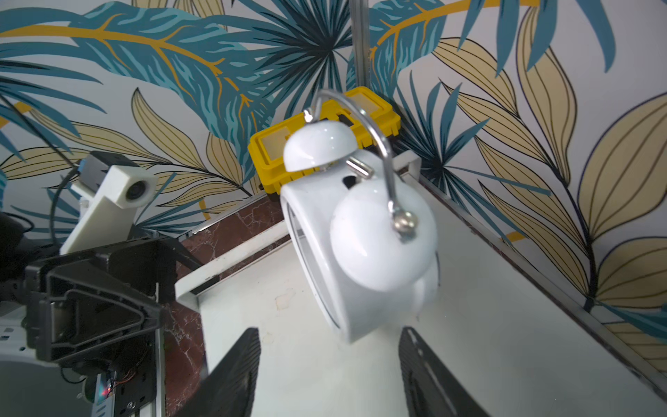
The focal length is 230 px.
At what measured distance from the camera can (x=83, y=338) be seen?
6.91 inches

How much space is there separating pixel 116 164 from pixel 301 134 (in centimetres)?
19.7

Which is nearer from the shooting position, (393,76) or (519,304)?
(519,304)

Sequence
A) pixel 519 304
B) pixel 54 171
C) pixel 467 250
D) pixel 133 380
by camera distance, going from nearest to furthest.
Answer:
1. pixel 519 304
2. pixel 467 250
3. pixel 133 380
4. pixel 54 171

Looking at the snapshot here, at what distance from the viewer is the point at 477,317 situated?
13.9cm

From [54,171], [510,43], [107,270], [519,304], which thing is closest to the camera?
[519,304]

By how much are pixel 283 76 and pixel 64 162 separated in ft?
1.646

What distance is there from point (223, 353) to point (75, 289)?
0.118 m

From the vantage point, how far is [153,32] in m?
0.435

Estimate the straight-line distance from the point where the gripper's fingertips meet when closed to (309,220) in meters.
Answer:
0.046

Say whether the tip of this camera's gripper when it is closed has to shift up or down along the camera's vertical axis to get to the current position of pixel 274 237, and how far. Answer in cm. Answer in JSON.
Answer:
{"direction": "up", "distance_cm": 2.8}

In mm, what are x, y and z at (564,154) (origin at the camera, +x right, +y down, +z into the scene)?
(354, -71, 350)

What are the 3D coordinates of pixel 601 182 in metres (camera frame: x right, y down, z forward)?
(0.382, -0.030, 0.326)

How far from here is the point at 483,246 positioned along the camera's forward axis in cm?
16.2

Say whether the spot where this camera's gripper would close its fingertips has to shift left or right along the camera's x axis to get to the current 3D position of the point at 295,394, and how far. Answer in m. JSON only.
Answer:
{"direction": "left", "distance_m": 0.019}

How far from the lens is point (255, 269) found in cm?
18.2

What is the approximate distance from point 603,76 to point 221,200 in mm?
814

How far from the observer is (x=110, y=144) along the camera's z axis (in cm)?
50.9

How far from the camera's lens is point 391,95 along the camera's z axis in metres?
0.640

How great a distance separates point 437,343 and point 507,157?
42.4 cm

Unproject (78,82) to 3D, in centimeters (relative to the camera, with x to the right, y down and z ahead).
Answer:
(-45.7, -21.0, 42.9)

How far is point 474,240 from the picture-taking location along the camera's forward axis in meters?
0.166

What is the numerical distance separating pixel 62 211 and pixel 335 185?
0.770 m

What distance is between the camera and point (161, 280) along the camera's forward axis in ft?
0.841

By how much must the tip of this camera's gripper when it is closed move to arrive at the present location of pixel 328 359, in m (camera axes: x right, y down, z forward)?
(0.000, 0.034, 0.043)

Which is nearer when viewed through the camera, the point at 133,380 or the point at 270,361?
the point at 270,361

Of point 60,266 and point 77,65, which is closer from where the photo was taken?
point 60,266
